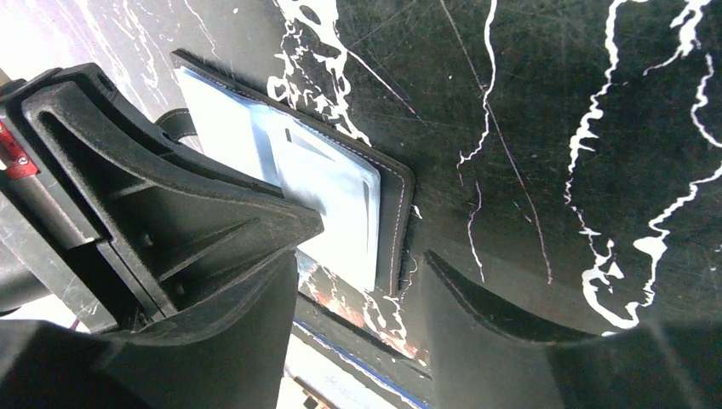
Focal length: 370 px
1. Which is nearer to the camera, would you say: pixel 427,104 or pixel 352,135?
Pixel 427,104
2. Is distance camera to pixel 284,72 smaller than 10 inches? Reply YES or NO.
YES
3. From where this photo was taken, how far away is pixel 300,109?
6.5 inches
4. Which of pixel 350,363 and pixel 185,303 is the camera farther from?
Pixel 350,363
